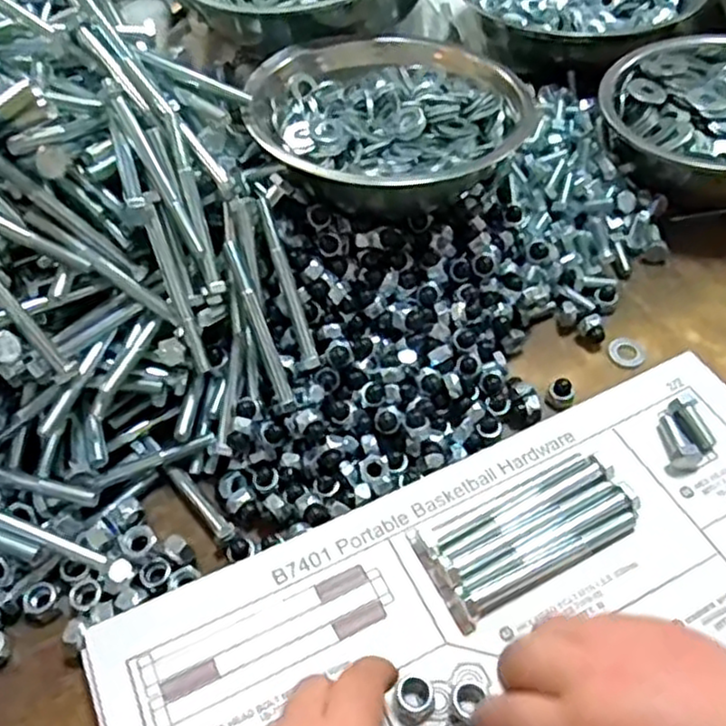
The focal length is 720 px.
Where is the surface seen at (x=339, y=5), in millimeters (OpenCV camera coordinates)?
(-18, -271, 545)

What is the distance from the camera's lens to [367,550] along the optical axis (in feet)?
1.252

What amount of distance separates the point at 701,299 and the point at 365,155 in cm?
25.4

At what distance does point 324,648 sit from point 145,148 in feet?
0.944

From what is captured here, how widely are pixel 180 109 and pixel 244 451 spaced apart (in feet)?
0.702

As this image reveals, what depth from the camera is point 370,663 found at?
29.5 cm

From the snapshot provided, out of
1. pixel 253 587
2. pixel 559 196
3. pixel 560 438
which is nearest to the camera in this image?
pixel 253 587

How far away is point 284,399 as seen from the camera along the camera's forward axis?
0.419 m

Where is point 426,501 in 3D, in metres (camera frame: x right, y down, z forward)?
(0.035, 0.076, 0.398)

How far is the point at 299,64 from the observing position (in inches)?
19.22

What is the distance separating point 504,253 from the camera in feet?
1.572

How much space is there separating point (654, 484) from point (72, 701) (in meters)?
0.325

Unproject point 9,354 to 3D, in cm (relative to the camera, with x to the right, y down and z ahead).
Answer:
(-18.0, -0.4, 36.5)

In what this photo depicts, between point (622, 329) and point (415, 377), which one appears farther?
point (622, 329)

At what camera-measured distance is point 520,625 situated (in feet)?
1.160

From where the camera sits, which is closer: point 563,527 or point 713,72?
point 563,527

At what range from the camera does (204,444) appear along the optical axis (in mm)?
426

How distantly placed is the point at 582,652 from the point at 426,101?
362mm

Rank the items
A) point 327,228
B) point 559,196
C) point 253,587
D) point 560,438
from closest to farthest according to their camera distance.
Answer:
point 253,587 < point 560,438 < point 327,228 < point 559,196

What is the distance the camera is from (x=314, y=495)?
40.9 cm

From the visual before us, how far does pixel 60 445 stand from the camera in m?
0.425

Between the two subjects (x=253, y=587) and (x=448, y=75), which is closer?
(x=253, y=587)

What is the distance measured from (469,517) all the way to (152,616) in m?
0.171
